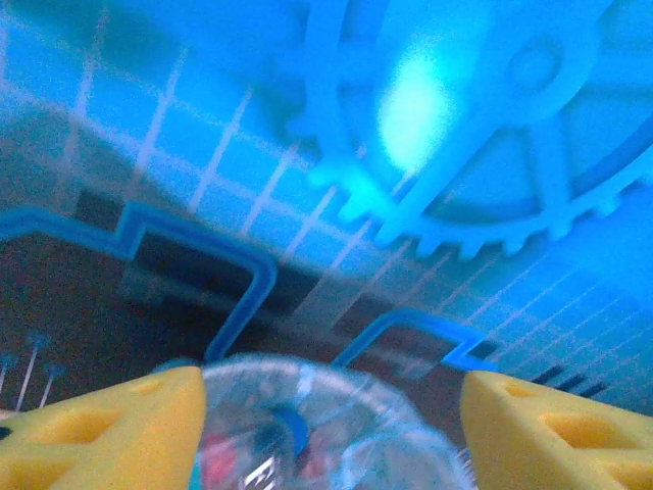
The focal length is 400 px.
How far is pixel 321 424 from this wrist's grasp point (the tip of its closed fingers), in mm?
168

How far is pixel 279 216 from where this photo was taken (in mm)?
272

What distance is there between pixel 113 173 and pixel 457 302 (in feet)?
0.934

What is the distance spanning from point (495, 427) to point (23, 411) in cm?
47.3

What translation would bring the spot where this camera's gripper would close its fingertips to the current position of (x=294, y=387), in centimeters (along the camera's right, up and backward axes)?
(-2.1, -5.1, -14.5)

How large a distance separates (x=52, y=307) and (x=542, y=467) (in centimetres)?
34.7

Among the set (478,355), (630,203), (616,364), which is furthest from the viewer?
(616,364)

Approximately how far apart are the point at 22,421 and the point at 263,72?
19.0cm

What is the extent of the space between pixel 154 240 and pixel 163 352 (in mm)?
129

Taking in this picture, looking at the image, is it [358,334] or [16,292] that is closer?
[16,292]

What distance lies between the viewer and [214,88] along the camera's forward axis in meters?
0.213

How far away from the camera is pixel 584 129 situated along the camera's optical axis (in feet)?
0.826

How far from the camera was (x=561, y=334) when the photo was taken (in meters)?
0.396

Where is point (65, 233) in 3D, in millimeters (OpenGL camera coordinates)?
(-174, 7, -263)

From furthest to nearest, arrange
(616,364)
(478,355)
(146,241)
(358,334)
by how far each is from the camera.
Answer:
(616,364) > (478,355) > (358,334) > (146,241)

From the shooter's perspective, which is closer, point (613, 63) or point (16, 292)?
point (613, 63)

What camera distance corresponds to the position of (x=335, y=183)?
0.260m

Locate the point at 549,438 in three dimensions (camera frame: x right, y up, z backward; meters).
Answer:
(0.034, -0.030, -0.061)

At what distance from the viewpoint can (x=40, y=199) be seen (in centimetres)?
24.5

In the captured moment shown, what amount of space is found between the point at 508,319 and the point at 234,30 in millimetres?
331

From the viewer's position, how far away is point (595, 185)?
281 mm

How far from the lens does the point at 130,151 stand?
231mm

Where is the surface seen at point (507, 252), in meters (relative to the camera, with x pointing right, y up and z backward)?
(0.145, -0.007, -0.316)

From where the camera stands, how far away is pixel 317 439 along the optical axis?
0.810 feet

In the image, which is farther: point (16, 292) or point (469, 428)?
point (16, 292)

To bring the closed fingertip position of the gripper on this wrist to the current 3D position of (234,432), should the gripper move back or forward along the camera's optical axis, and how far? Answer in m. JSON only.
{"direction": "forward", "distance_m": 0.130}

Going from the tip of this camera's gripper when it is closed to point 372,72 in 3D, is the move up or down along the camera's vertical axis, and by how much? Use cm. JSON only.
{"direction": "up", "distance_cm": 12.8}
